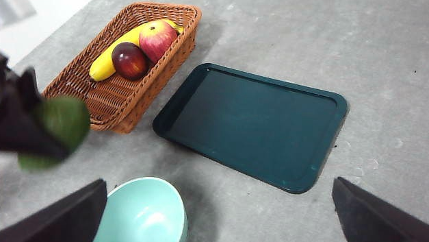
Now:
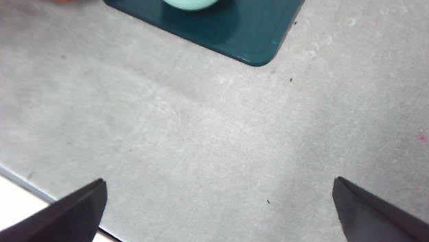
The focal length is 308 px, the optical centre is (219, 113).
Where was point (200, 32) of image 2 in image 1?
[238, 158]
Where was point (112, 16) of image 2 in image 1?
[161, 145]
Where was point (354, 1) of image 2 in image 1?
[399, 120]
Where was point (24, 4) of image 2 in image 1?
[91, 138]
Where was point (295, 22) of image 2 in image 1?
[335, 146]
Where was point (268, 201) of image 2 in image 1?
out of view
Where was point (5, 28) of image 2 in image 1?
[73, 159]
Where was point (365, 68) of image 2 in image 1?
[422, 197]
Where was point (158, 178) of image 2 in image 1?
out of view
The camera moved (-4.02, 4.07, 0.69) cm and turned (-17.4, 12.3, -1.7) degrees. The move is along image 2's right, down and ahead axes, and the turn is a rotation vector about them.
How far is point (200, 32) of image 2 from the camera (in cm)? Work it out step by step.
Match in image 1: (238, 158)
Lens distortion: small
With the camera's turn undone = (238, 158) rotated by (17.4, -12.3, 1.7) degrees = (171, 63)
Shift in y = 63 - 32 = 31 px
Pixels from centre = 63 - 113 = -50 px
Depth = (focal length · move down - pixels from centre · move ahead) / shift = (308 · 4.07 - (-50) · 0.69) / 31 = (1253.56 - (-34.5)) / 31 = 1288.06 / 31 = 41.6 cm
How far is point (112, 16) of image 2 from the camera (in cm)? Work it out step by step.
Match in image 1: (161, 145)
Lens distortion: small
With the camera's turn undone = (161, 145) rotated by (17.4, -12.3, 1.7) degrees = (87, 46)
Shift in y = 46 - 16 = 30 px
Pixels from centre = 46 - 113 = -67 px
Depth = (focal length · move down - pixels from centre · move ahead) / shift = (308 · 4.07 - (-67) · 0.69) / 30 = (1253.56 - (-46.23)) / 30 = 1299.79 / 30 = 43.3 cm
